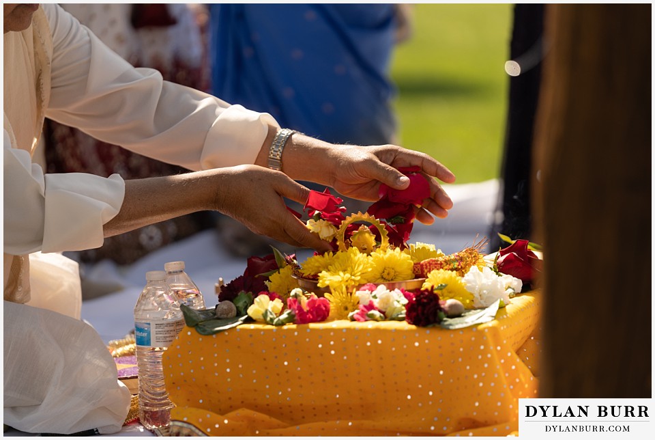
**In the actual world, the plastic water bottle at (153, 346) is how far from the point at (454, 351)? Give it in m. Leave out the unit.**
0.38

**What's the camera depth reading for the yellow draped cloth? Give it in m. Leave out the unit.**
1.36

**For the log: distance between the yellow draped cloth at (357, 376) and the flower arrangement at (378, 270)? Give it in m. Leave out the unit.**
0.15

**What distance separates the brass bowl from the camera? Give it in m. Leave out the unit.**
1.44

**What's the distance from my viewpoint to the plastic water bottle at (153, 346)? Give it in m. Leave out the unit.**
1.47

